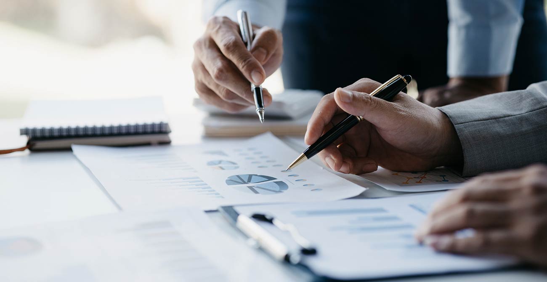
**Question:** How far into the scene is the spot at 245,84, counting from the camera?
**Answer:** 88.4cm, roughly.

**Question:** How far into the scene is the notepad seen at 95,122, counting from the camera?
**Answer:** 92.4cm, roughly.

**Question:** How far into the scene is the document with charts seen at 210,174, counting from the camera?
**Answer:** 77.0cm, roughly.

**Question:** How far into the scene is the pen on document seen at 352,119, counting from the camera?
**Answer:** 75.2cm, roughly.

